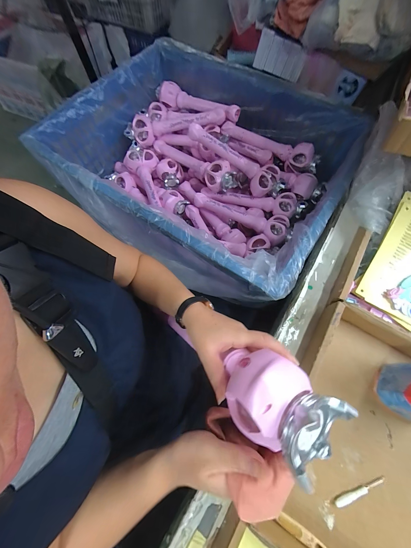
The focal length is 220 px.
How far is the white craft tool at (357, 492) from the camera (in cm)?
31.7
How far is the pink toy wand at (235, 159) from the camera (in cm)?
71.0
